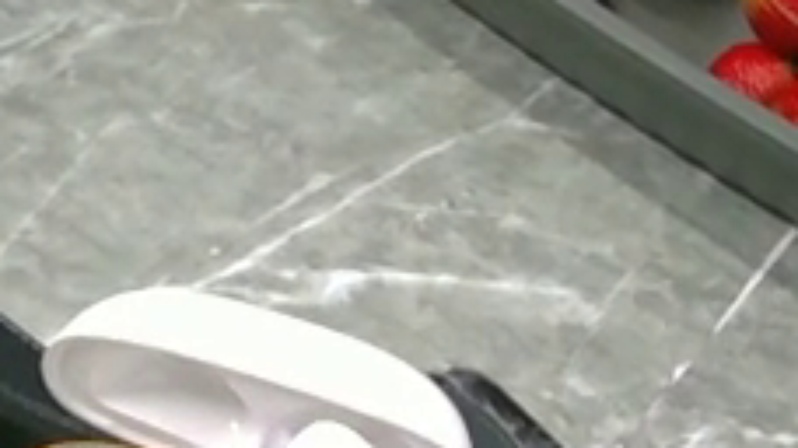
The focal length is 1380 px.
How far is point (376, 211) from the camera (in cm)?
50.2
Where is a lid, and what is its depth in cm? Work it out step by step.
Location: (187, 376)
Edges: (46, 346), (465, 429)
Span in the image = √((465 − 46)² + (429 − 346)²) = 427 px
Real span ≈ 5.3 cm
Distance = focal length × real span / span in the image = 1380 × 5.3 / 427 = 17.1 cm
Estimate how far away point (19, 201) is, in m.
0.51
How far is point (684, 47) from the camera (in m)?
0.53
